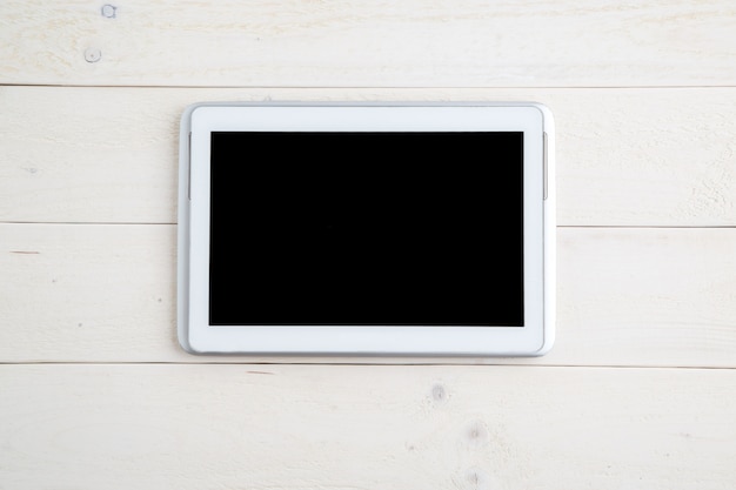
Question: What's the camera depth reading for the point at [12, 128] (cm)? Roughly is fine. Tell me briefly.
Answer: Roughly 63 centimeters.

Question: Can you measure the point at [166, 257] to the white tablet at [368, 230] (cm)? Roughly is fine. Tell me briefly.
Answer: Just about 15 centimeters.

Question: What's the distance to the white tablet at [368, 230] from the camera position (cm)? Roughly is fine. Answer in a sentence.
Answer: The camera is 62 centimeters from the white tablet at [368, 230].

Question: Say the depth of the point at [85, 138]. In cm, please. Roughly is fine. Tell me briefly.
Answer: Maybe 63 centimeters.

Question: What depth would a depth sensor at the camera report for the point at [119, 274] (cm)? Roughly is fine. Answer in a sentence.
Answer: Its depth is about 63 centimeters.

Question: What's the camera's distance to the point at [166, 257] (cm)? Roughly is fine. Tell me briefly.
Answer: 63 centimeters.

